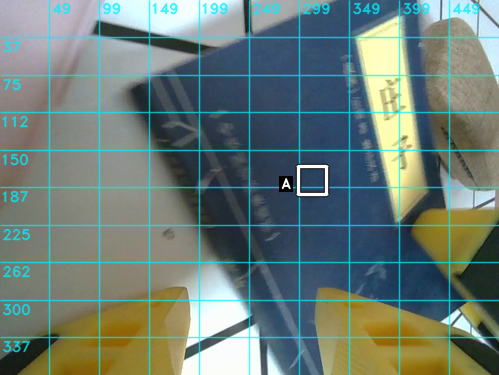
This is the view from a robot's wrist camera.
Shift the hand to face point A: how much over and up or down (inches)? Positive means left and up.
-0.9, +0.9
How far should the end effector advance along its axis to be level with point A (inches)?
1.5
